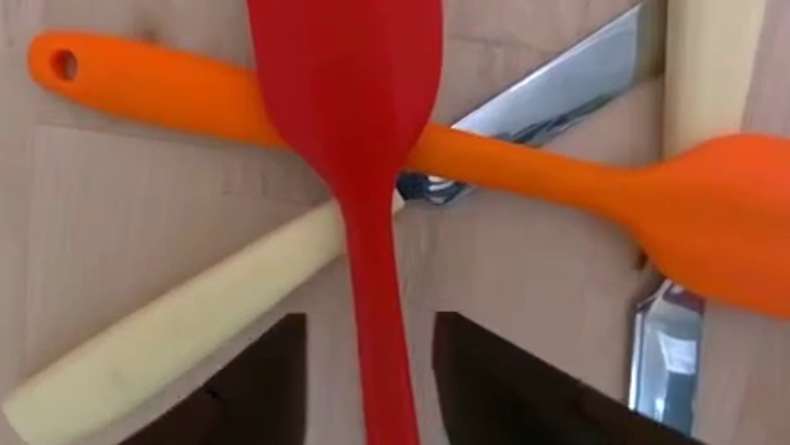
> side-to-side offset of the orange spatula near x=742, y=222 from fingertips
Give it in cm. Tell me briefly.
Looks like 9cm right.
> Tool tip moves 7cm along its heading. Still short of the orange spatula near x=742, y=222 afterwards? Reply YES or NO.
NO
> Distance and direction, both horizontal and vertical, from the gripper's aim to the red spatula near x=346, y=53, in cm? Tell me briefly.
0cm left and 5cm up to line up with the red spatula near x=346, y=53.
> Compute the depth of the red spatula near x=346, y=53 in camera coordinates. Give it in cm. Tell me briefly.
Roughly 12cm.
